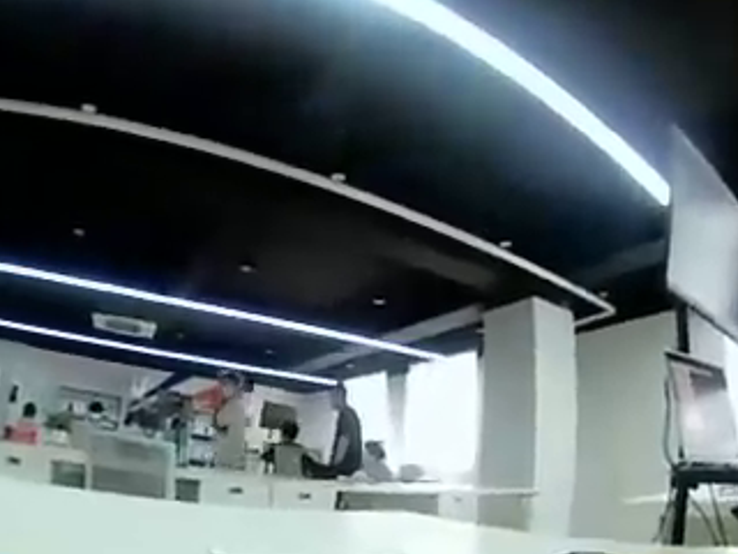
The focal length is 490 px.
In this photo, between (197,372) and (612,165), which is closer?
(612,165)

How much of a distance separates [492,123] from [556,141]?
1.598ft

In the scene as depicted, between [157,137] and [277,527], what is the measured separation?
2.58 meters

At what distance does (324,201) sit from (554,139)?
1.77m

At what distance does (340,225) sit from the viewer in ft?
13.10

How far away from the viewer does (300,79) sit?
2.59 metres

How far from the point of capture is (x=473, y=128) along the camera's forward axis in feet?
9.71

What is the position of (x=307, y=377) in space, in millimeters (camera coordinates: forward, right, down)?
(6233, -795, 1309)

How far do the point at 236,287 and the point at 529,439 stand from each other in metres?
3.38

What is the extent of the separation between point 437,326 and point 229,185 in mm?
3258

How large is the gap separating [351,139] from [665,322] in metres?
4.08

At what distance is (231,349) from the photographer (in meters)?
6.06

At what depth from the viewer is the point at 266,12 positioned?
2148 millimetres

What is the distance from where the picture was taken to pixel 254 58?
2.42 meters

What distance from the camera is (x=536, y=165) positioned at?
3253mm

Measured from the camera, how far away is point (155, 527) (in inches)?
25.47

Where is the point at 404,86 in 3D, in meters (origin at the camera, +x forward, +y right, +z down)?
(2.663, 0.230, -1.104)

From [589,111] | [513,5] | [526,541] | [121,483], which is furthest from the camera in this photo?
[589,111]

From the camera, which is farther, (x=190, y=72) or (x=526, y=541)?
(x=190, y=72)

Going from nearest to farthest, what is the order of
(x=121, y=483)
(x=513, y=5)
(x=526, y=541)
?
(x=526, y=541)
(x=121, y=483)
(x=513, y=5)

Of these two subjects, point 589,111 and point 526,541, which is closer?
point 526,541

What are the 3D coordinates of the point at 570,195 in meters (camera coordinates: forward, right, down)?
(3.503, 1.563, -0.667)

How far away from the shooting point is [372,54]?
244.9 centimetres
